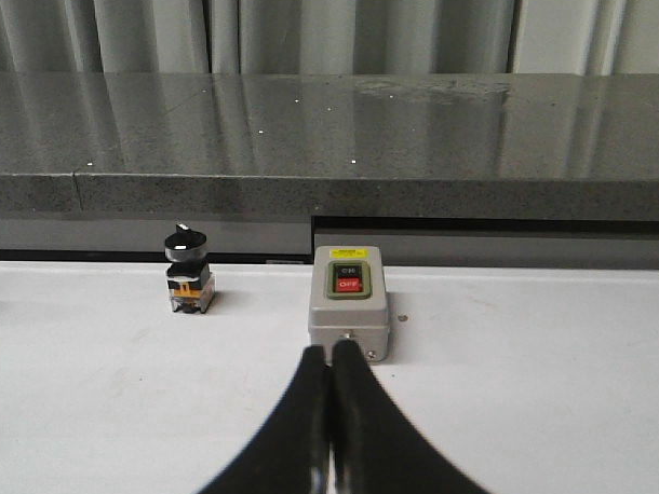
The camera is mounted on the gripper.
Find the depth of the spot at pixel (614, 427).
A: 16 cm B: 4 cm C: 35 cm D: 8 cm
C
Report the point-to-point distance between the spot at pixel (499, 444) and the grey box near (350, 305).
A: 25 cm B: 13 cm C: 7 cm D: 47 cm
B
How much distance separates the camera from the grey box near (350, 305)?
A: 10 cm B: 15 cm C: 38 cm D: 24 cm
C
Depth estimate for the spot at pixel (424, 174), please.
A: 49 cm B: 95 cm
A
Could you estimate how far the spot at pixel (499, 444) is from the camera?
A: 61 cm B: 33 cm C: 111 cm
B
